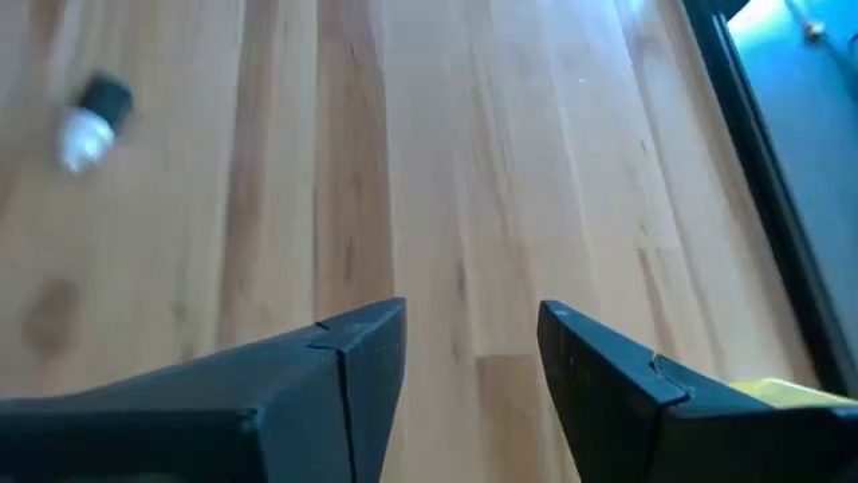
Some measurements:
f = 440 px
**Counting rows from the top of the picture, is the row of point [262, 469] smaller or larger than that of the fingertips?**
The row number is larger for point [262, 469].

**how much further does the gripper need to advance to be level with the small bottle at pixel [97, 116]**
Close to 119 millimeters.

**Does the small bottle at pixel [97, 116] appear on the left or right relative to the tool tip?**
For the small bottle at pixel [97, 116], it's left.

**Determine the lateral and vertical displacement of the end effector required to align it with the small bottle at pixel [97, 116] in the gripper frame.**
The gripper should go 175 millimeters to the left and 40 millimeters up.

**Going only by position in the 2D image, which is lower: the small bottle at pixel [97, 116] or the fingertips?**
The fingertips are lower in the 2D image.

